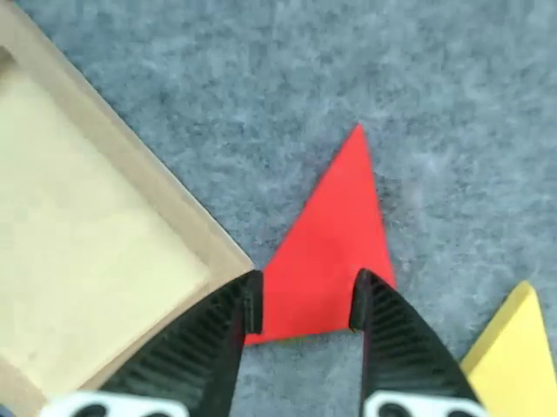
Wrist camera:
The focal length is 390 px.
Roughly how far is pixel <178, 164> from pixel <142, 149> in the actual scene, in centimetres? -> ~1.3 cm
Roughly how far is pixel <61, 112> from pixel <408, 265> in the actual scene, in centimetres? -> ~13.2 cm
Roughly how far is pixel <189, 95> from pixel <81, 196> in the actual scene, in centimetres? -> ~5.5 cm
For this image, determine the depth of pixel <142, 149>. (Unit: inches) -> ~5.4 in
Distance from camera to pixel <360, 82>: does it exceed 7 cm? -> yep
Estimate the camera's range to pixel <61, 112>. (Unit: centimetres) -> ~13.6 cm
